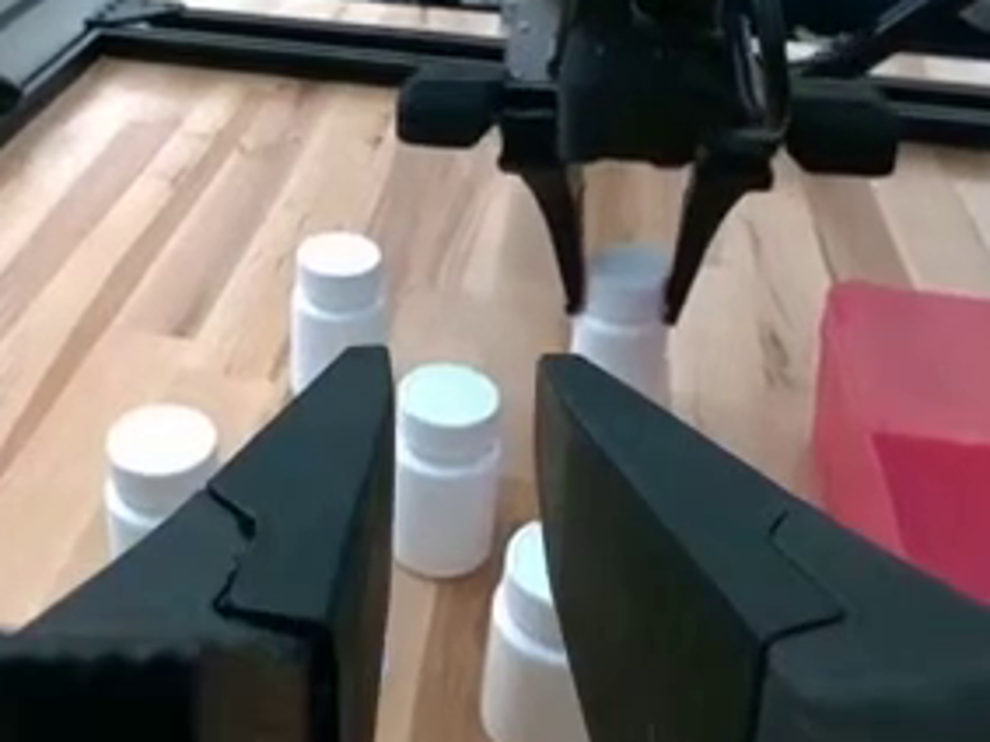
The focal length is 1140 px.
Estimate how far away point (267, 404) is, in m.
0.498
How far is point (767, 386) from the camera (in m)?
0.522
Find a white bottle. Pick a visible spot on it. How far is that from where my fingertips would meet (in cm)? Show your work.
Where the fingertips would meet: pixel (480, 413), depth ≈ 11.0 cm
White bottle: pixel (449, 397), depth ≈ 39.3 cm
Forward = object depth - fingertip depth = 39.3 - 11.0 = 28.3 cm
Right of the fingertips ≈ 1.5 cm
Down from the fingertips ≈ 4.4 cm
Straight-line distance = √(forward² + right² + down²) = √(28.3² + 1.5² + 4.4²) = 28.7 cm
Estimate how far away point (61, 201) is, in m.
0.653
